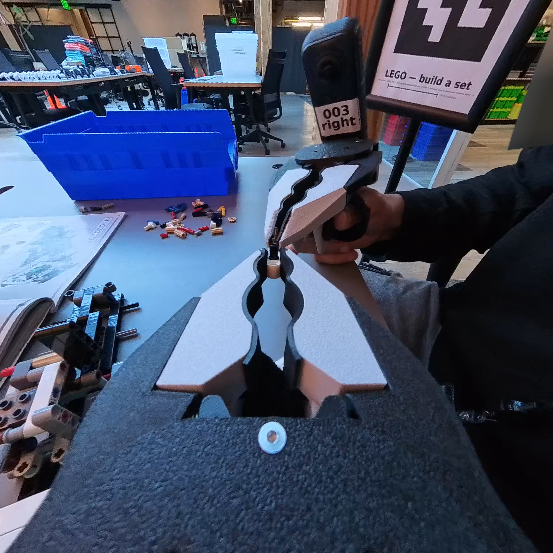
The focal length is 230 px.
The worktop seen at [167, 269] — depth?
27.3 centimetres

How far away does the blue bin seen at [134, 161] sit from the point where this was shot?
36.1 centimetres

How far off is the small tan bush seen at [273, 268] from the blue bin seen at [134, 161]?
36.5 centimetres

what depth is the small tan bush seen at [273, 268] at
12.7 centimetres

